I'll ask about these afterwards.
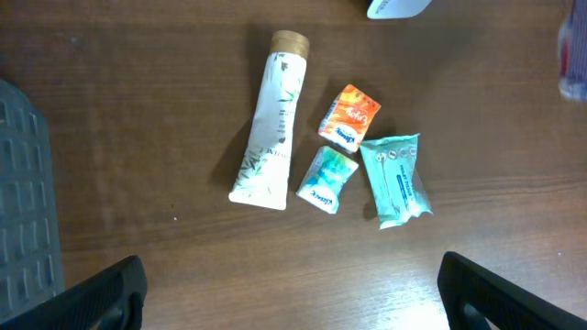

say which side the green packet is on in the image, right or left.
right

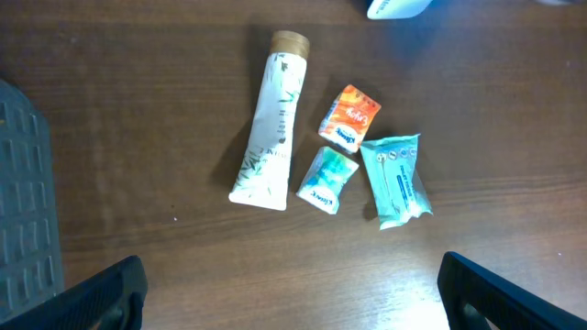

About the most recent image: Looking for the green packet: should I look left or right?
right

